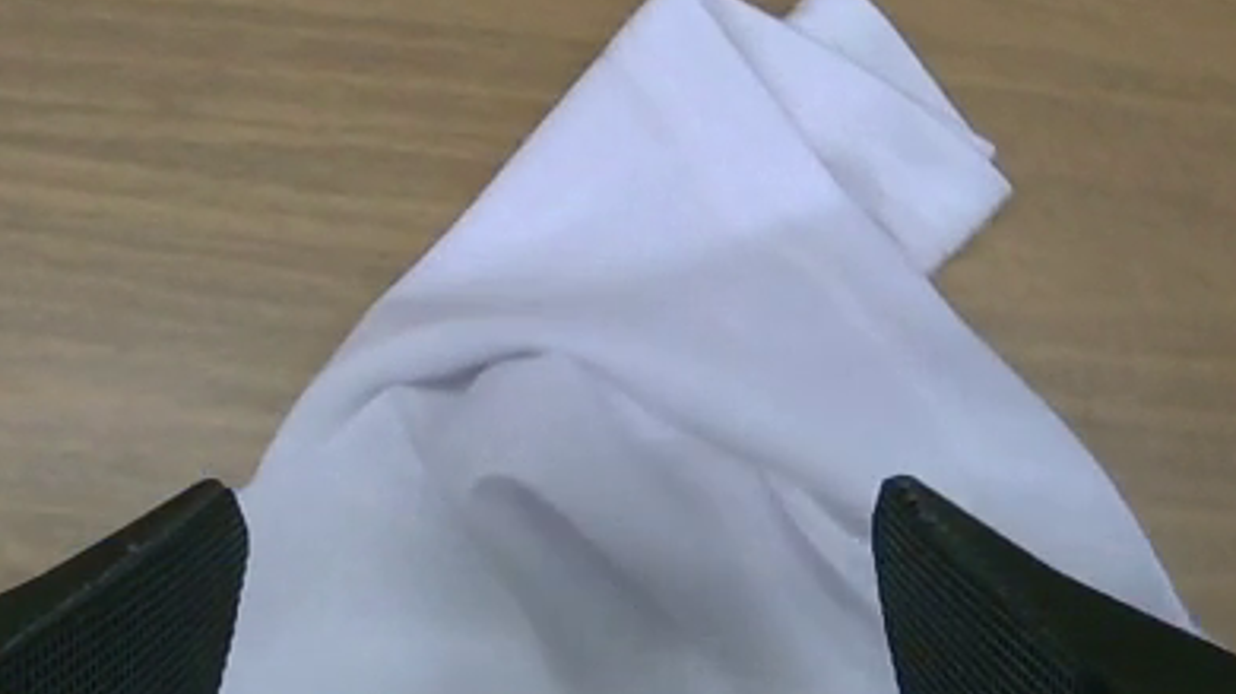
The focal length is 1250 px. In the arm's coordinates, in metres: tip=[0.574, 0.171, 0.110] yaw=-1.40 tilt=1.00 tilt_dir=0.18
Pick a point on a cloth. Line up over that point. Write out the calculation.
Cloth: at (562, 619)
Spot straight below the gripper: (575, 506)
Gap right in the image ≈ -0.003 m
Gap up in the image ≈ -0.021 m
Image right, in the arm's axes = (cos(yaw), sin(yaw)) = (cos(-1.40), sin(-1.40)) = (0.170, -0.985)
Image up, in the arm's axes = (-sin(yaw), cos(yaw)) = (0.985, 0.170)
Move = gap right · image right + gap up · image up = -0.003 · (0.170, -0.985) + (-0.021) · (0.985, 0.170) = (-0.021, -0.001) m
Goal = tip + move = (0.574, 0.171) + (-0.021, -0.001) = (0.553, 0.170) m
Length of the move = √((-0.021)² + (-0.001)²) = 0.021 m
Lined up already (within 0.02 m)? 0.021 ≥ 0.02, so no
